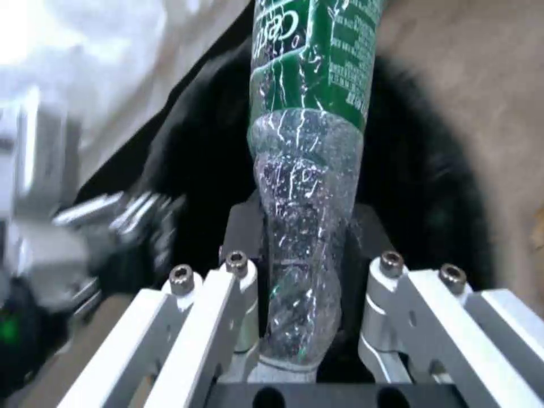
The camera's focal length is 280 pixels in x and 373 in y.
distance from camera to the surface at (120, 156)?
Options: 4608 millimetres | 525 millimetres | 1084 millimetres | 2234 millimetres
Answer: 525 millimetres
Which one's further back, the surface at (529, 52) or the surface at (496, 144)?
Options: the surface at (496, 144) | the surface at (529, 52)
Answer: the surface at (529, 52)
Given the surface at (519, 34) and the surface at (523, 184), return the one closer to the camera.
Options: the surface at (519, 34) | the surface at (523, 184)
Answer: the surface at (523, 184)
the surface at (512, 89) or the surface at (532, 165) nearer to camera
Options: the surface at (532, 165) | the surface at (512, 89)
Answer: the surface at (532, 165)
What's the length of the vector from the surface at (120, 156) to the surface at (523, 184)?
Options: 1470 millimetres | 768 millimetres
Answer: 768 millimetres
